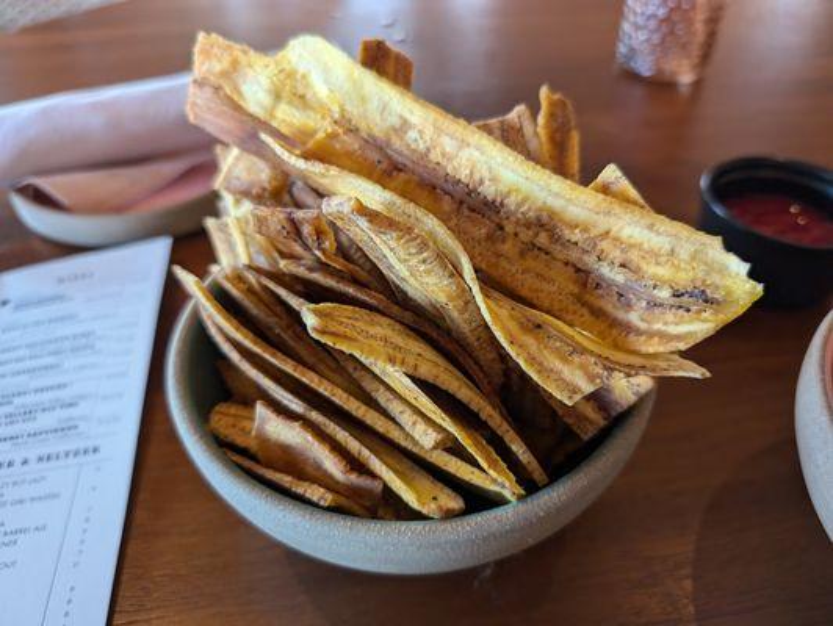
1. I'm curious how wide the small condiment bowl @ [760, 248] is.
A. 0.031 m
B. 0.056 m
B
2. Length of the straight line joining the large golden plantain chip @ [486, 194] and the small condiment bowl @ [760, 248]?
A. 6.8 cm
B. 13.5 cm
B
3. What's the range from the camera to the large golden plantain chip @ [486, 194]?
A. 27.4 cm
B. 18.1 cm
A
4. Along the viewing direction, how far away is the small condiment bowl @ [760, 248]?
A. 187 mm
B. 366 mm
B
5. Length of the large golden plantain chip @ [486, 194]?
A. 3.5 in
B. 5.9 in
B
